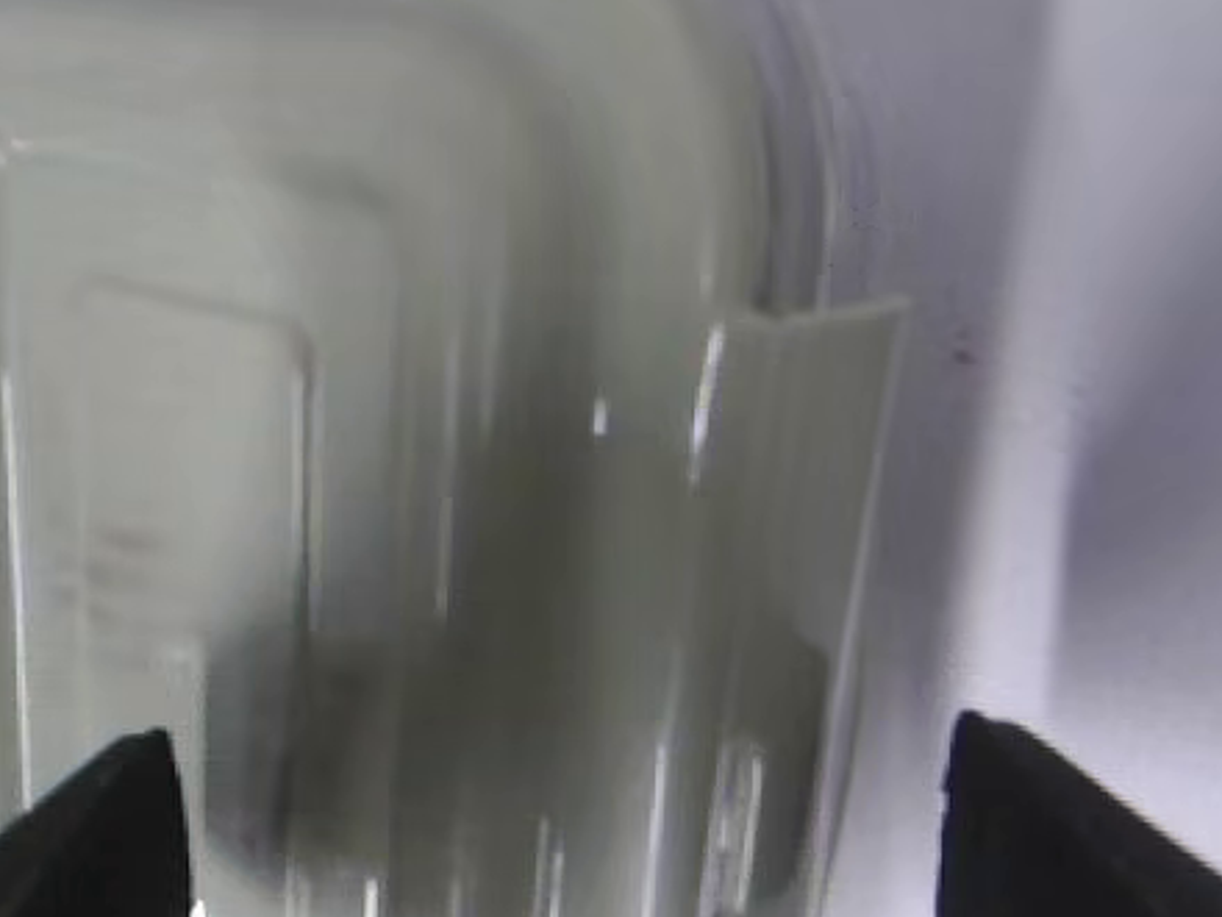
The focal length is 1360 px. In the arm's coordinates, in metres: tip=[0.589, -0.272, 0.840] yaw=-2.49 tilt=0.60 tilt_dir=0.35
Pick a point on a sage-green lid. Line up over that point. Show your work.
Sage-green lid: at (401, 559)
Going straight down, the gripper lands at: (559, 821)
Gap right in the picture ≈ -0.008 m
Gap up in the picture ≈ 0.025 m
Picture right, in the arm's axes = (cos(yaw), sin(yaw)) = (cos(-2.49), sin(-2.49)) = (-0.795, -0.606)
Picture up, in the arm's axes = (-sin(yaw), cos(yaw)) = (0.606, -0.795)
Move = gap right · picture right + gap up · picture up = -0.008 · (-0.795, -0.606) + 0.025 · (0.606, -0.795) = (0.022, -0.015) m
New position = tip + move = (0.589, -0.272) + (0.022, -0.015) = (0.611, -0.287) m
Length of the move = √(0.022² + (-0.015)²) = 0.027 m
Lined up to begin with (within 0.02 m)? 0.027 ≥ 0.02, so no
